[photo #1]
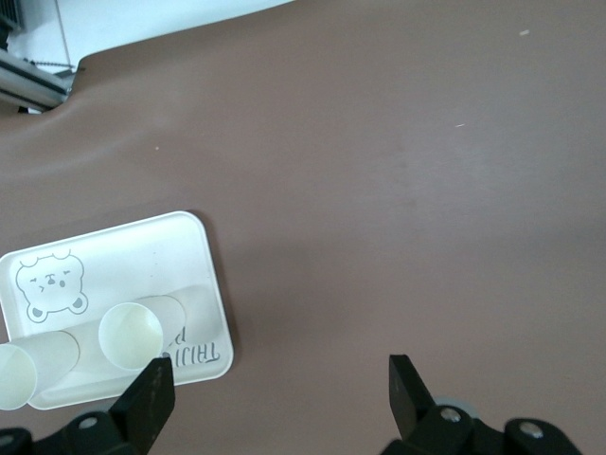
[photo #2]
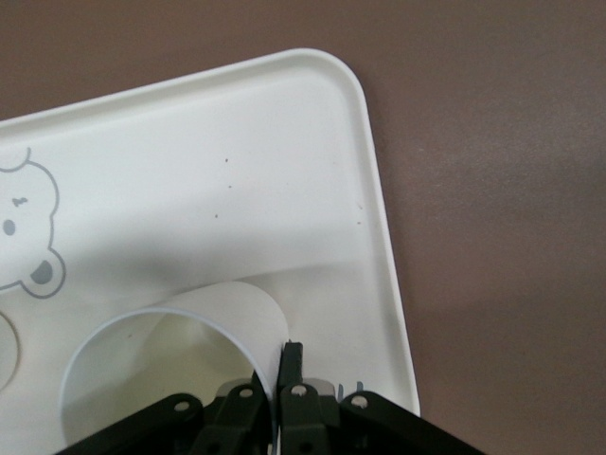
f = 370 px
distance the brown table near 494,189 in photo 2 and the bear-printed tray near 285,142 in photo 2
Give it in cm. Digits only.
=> 11
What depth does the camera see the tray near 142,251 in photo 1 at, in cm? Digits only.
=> 48
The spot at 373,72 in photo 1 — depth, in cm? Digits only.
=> 44
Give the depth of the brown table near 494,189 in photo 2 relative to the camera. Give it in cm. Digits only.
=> 19
